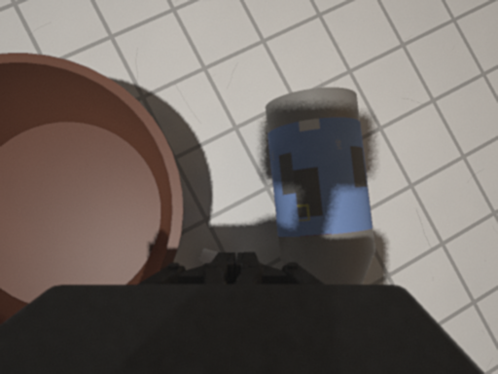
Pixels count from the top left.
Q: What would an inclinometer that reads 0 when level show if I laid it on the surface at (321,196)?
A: 16 deg
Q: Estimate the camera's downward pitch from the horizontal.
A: 82 deg
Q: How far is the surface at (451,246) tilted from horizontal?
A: 0 deg
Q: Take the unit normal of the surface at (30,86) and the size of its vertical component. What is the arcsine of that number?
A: 10 deg
